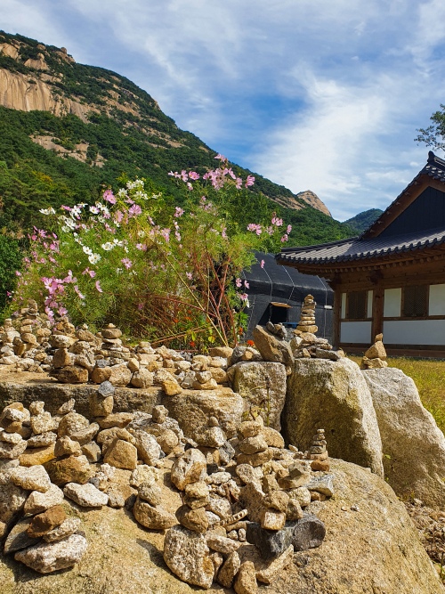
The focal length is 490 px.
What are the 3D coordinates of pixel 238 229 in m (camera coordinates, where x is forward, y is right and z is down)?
(5.56, 0.18, -0.77)

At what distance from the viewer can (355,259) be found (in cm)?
1068

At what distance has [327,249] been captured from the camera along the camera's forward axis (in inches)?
513

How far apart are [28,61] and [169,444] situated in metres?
83.7

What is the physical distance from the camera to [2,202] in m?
32.9

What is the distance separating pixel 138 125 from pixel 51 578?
7138 cm

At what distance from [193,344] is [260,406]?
159cm

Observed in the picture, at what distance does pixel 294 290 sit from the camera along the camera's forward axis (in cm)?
1364

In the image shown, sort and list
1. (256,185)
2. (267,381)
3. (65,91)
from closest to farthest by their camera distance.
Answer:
1. (267,381)
2. (256,185)
3. (65,91)

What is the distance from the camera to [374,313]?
1164 cm

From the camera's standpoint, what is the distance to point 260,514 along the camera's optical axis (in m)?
2.01

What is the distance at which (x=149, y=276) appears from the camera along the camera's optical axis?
5.19m

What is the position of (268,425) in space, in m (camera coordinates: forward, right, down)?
(3.24, 0.30, 0.85)

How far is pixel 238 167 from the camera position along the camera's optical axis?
43.6 meters

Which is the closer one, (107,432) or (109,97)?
(107,432)

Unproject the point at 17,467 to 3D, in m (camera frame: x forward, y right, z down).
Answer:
(2.01, -0.84, 0.70)

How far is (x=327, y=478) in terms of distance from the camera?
2477 millimetres

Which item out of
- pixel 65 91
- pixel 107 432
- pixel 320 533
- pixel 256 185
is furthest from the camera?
pixel 65 91

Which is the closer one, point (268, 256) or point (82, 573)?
point (82, 573)

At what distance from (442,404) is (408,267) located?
21.6 ft

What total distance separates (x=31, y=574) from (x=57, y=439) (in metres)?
0.73

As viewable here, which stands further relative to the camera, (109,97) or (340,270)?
(109,97)

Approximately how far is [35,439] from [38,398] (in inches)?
25.5
